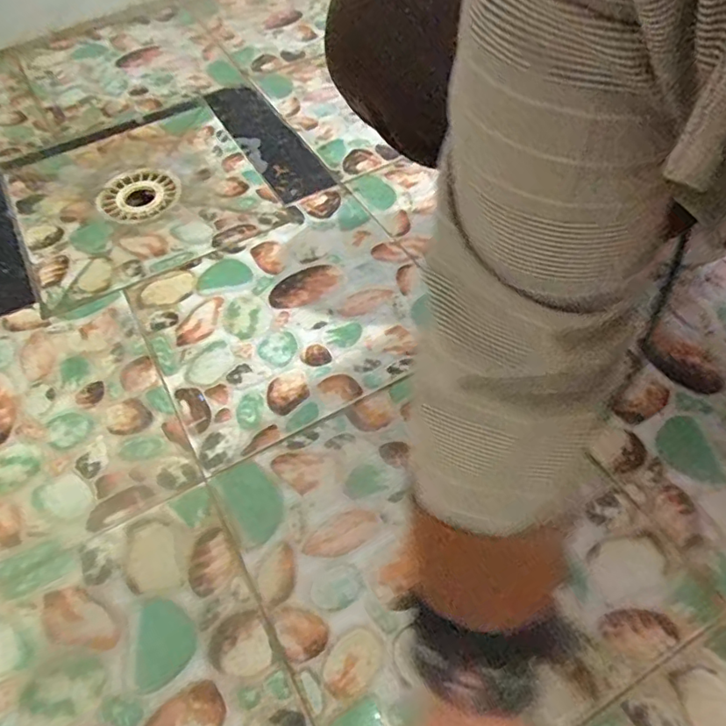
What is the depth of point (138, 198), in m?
0.73
